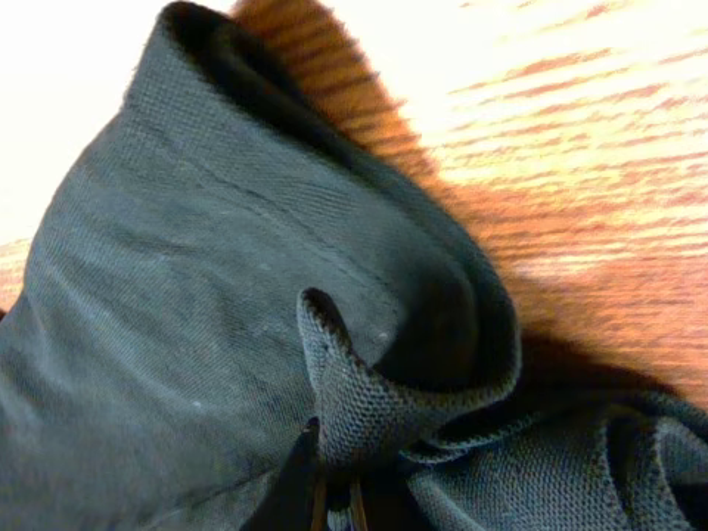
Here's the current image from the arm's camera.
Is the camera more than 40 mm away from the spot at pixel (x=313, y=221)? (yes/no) Yes
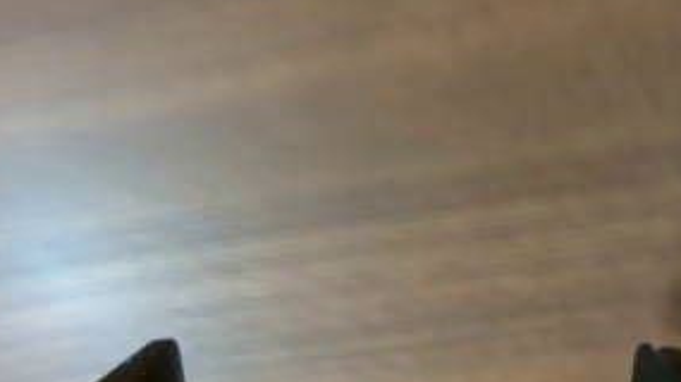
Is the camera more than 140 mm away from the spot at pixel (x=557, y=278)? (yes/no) Yes
